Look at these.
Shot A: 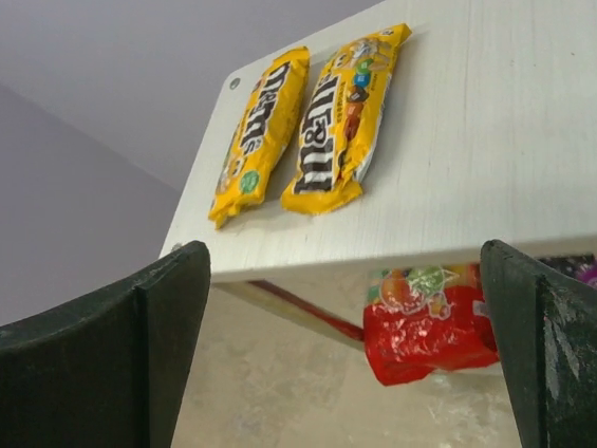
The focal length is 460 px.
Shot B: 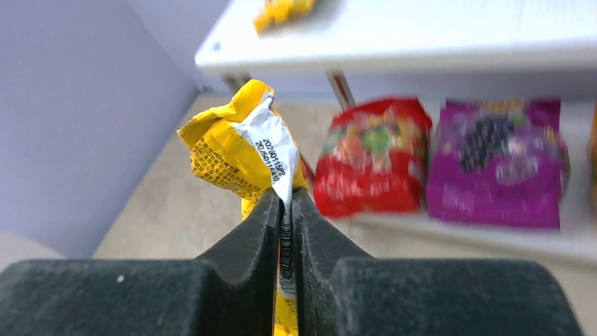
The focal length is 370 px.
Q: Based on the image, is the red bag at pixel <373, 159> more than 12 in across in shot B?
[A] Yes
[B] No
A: B
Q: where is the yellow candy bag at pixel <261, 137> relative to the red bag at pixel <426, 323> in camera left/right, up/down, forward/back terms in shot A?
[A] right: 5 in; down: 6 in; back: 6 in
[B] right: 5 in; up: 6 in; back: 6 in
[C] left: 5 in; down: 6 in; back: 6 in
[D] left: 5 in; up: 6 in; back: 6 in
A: D
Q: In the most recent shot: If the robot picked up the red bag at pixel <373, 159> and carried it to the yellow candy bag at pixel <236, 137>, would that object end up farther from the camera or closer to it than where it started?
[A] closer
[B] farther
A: A
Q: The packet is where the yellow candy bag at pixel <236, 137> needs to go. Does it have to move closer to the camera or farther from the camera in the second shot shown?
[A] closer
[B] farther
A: B
